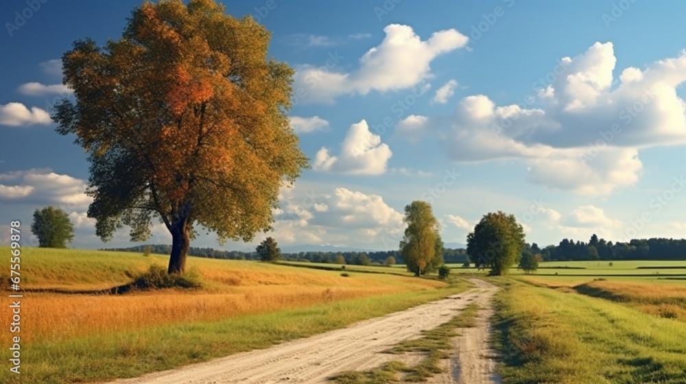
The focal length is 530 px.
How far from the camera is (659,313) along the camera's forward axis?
3042cm

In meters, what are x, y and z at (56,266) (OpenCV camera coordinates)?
(-20.99, 5.46, 38.94)

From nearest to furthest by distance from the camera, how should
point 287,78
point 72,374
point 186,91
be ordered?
point 72,374 → point 186,91 → point 287,78

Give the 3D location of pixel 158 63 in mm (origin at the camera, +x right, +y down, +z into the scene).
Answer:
(-10848, -7547, 31172)

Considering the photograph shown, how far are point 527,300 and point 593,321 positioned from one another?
1369 centimetres

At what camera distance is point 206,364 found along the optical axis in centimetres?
1270

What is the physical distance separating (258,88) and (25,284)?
1946 centimetres

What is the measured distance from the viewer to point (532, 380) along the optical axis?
1125 cm

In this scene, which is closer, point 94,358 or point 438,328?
point 94,358

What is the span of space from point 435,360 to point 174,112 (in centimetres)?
2259

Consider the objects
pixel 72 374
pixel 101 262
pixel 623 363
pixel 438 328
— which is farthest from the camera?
pixel 101 262

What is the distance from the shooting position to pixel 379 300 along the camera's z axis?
1399 inches

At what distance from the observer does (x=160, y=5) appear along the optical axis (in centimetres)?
3228

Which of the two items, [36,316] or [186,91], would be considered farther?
[186,91]

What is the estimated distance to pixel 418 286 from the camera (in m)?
66.4

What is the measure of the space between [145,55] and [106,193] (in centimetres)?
854

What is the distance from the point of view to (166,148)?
29.3m

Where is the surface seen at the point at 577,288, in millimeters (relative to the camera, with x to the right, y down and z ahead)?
(31392, 12915, 71188)

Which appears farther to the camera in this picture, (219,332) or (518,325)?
(518,325)

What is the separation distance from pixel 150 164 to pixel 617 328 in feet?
82.6

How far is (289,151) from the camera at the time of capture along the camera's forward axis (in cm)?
3650

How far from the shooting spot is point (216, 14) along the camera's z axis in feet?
109

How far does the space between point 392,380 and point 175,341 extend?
23.0 feet
